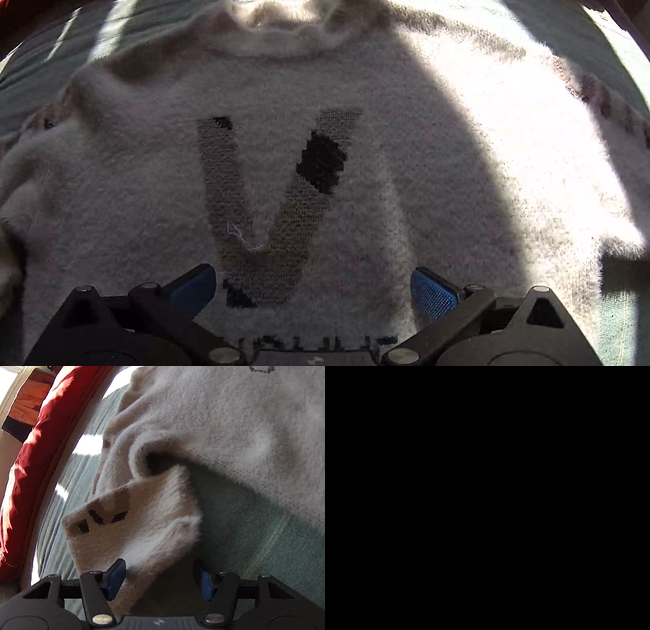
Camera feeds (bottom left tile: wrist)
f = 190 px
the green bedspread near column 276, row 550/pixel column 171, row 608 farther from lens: pixel column 171, row 608
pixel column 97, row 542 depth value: 7.5 inches
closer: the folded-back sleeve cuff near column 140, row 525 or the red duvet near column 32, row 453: the folded-back sleeve cuff
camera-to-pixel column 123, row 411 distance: 12.0 inches
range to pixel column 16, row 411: 44.8 inches
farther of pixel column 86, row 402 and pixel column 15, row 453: pixel column 15, row 453
